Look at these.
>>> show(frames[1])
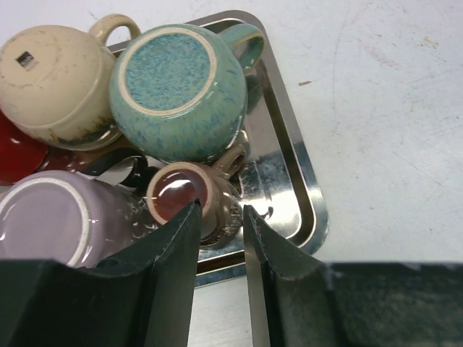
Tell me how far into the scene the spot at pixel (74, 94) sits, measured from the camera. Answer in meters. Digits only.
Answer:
0.209
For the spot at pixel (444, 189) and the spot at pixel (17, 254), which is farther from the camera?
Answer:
spot at pixel (444, 189)
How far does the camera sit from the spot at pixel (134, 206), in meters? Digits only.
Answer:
0.232
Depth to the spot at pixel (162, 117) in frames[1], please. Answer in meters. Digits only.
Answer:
0.188
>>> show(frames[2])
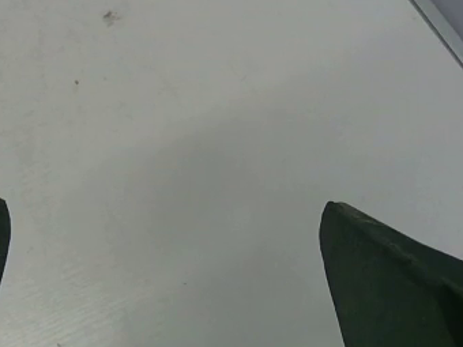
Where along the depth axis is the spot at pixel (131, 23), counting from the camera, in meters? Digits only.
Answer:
0.326
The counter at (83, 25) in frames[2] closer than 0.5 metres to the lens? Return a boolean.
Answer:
true
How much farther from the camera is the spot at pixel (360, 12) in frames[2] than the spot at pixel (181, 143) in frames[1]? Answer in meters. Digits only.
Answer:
0.149
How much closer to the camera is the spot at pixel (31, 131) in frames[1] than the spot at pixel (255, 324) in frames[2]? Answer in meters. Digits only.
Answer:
0.055
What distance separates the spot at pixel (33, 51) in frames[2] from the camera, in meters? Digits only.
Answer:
0.313
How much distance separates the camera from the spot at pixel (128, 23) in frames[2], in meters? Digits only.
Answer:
0.326
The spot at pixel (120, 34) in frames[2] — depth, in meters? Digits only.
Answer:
0.323
